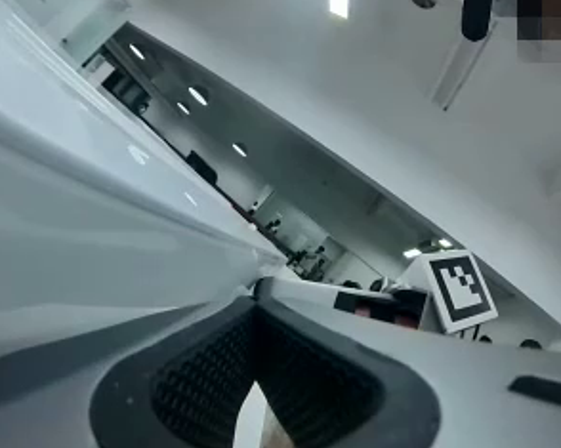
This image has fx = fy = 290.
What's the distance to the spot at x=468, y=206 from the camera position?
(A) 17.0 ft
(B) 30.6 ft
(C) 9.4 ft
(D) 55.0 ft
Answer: (C)
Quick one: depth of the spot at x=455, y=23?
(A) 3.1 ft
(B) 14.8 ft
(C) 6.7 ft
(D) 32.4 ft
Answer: (C)
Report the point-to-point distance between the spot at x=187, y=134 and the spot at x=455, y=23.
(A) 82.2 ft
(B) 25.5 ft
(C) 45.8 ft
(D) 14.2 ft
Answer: (D)
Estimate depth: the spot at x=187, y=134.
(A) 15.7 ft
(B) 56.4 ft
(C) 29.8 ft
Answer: (A)
